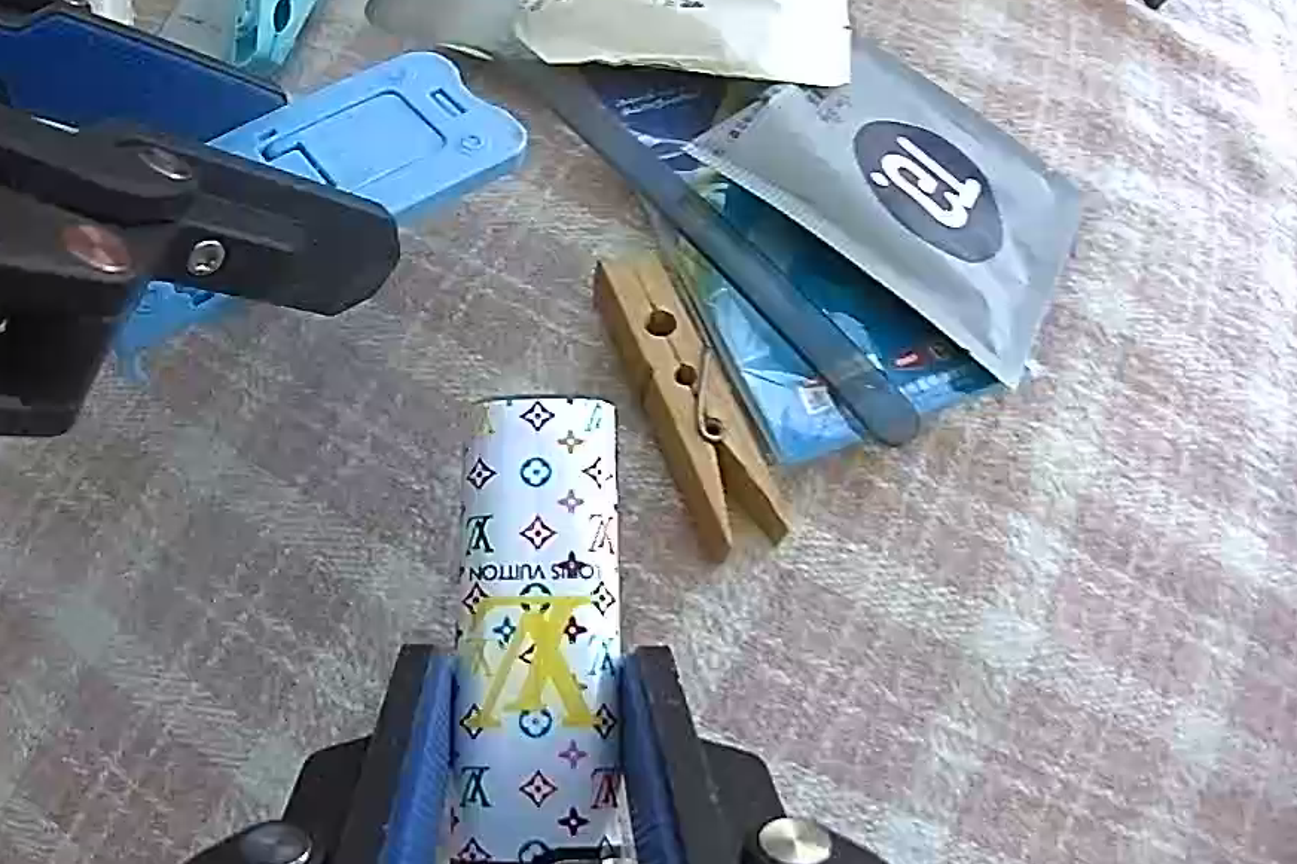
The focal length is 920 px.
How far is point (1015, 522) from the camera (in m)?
0.152
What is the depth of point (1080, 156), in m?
0.186
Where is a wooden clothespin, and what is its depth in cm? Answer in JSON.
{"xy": [692, 405], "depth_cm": 15.4}
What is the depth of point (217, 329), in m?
0.180
